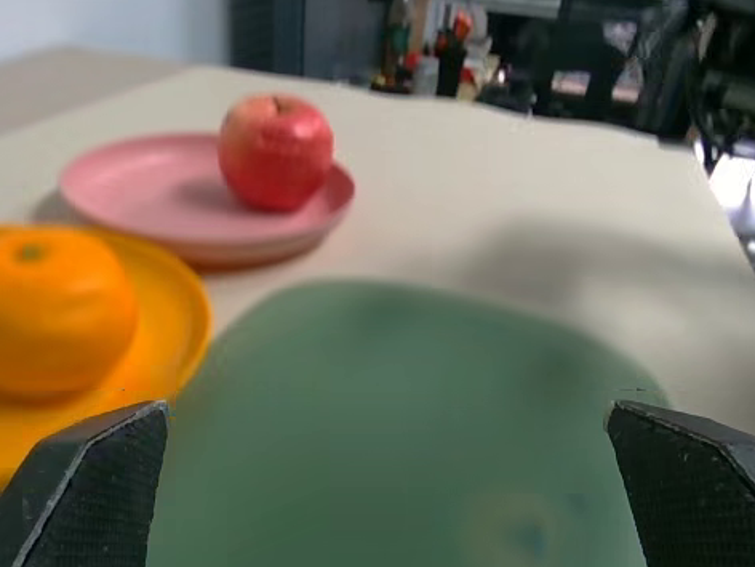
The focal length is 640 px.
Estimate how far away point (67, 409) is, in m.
0.250
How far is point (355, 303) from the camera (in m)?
0.341
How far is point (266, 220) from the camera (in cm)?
41.3
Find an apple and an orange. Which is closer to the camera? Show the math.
Apple: at (274, 136), depth ~ 38.6 cm
Orange: at (39, 305), depth ~ 22.4 cm
Compare the depths: 22.4 < 38.6
Answer: orange
